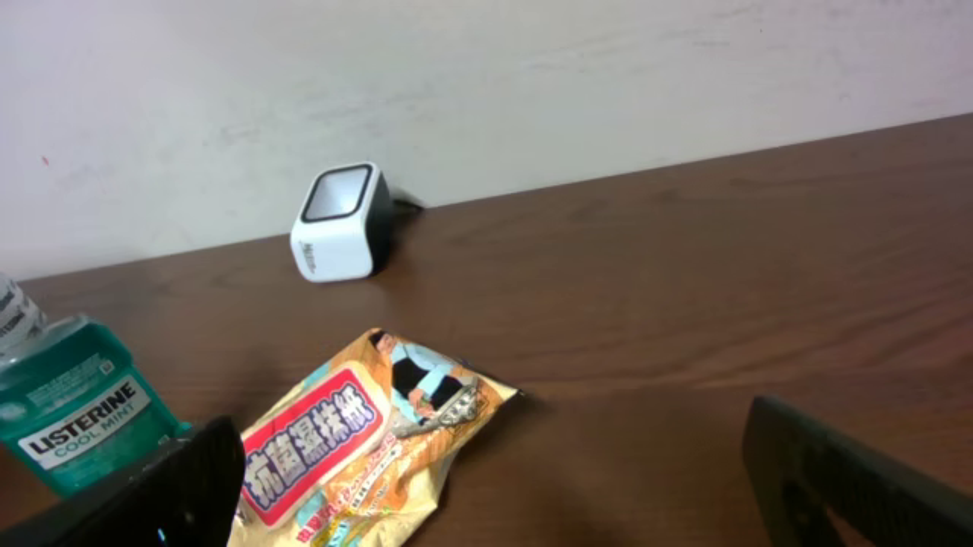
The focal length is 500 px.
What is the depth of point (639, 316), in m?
0.36
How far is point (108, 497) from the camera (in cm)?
6.4
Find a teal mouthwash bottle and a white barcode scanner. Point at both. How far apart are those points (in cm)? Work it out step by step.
Teal mouthwash bottle: pixel (76, 418), depth ≈ 26.2 cm
White barcode scanner: pixel (338, 224), depth ≈ 49.7 cm
Difference in the image plane ≈ 14.6 cm
Depth difference = 49.7 - 26.2 = 23.5 cm
Distance = sqrt(difference in the image plane^2 + depth difference^2) = sqrt(14.6^2 + 23.5^2) = 27.7 cm
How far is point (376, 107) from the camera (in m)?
0.57
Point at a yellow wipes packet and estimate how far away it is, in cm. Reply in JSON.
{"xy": [358, 441], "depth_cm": 26.4}
